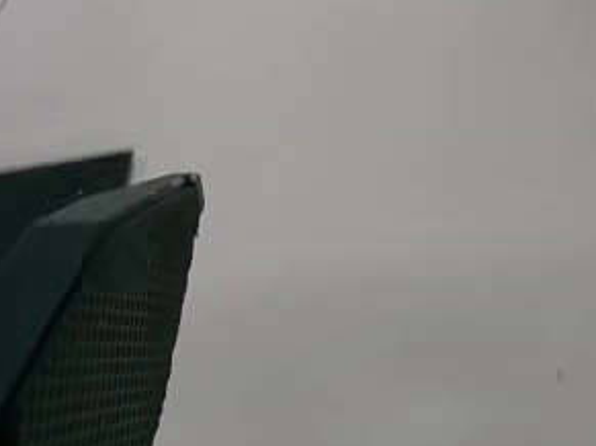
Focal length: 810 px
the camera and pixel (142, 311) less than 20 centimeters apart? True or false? True.
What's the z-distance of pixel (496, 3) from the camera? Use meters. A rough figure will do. Looks like 0.29 meters.
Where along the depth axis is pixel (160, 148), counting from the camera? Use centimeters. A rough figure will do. Estimated at 29 centimeters.
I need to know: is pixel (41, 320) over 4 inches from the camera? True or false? False.
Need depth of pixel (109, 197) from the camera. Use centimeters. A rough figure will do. I'd estimate 9 centimeters.
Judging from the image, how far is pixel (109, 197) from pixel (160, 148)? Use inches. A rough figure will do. That's roughly 8 inches.
